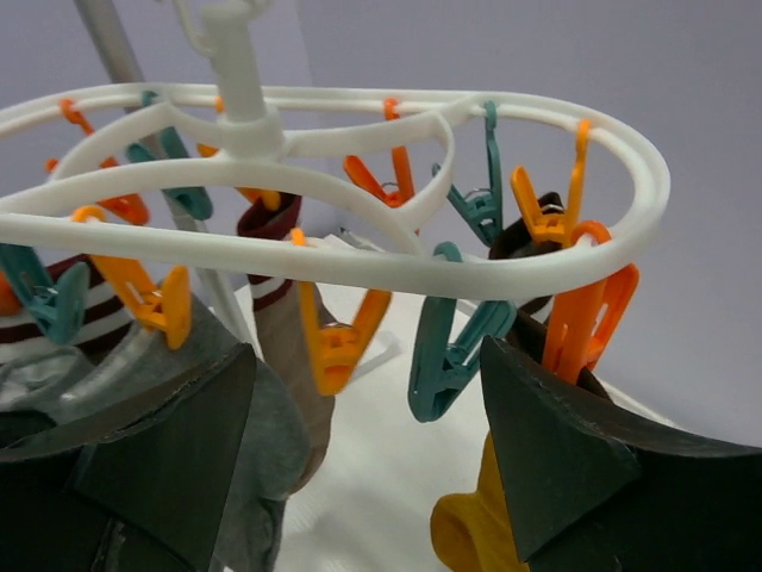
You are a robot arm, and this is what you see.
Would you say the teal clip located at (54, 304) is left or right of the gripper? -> left
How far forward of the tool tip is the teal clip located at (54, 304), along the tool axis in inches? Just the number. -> 1.5
